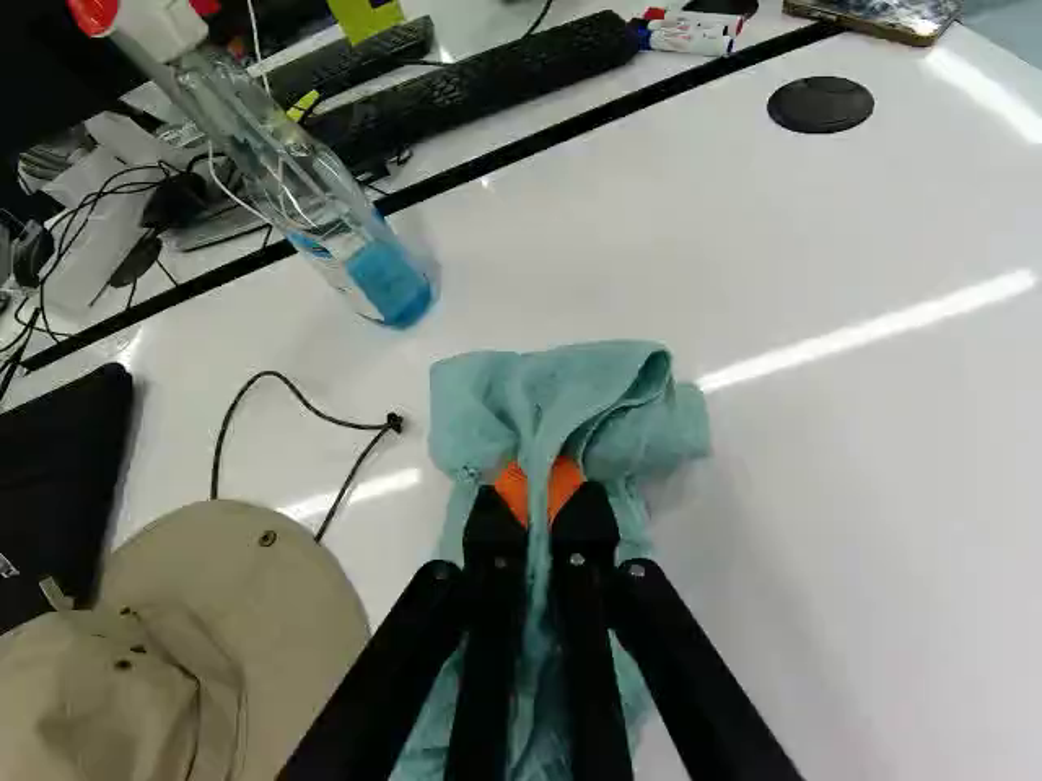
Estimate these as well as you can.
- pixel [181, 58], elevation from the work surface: 8in
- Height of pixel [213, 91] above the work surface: 8in
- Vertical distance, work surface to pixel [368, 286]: 2in
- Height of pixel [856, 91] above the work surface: 0in
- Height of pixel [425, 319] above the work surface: 0in
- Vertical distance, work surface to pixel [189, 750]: 2in
